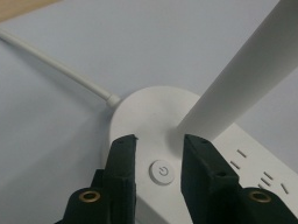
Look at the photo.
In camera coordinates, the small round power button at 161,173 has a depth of 0.15 metres.
